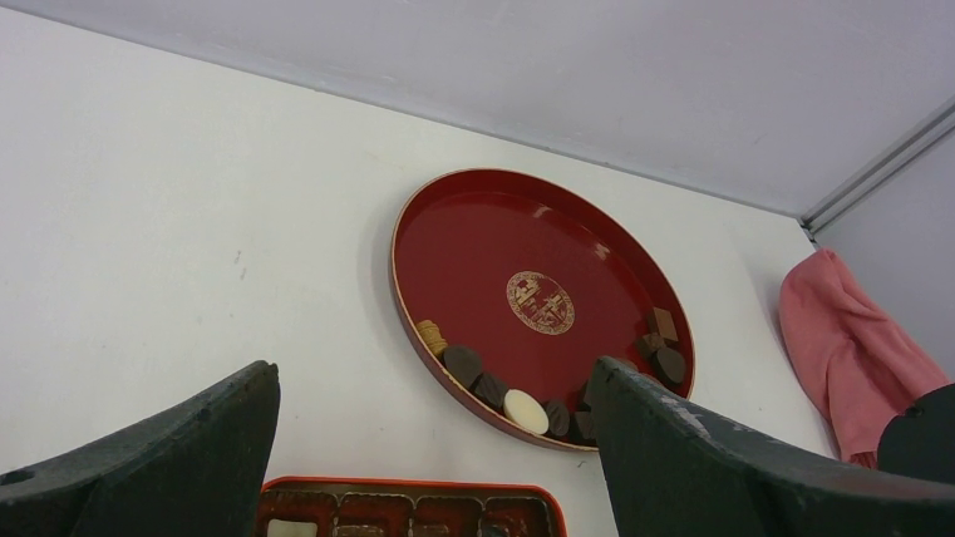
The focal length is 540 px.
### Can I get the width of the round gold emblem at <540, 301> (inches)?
2.7 inches.

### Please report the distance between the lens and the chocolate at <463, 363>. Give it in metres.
0.409 metres.

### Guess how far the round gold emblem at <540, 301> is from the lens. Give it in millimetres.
501 millimetres.

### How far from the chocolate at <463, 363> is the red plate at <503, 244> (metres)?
0.165 metres.

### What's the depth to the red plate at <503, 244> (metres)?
0.530 metres.

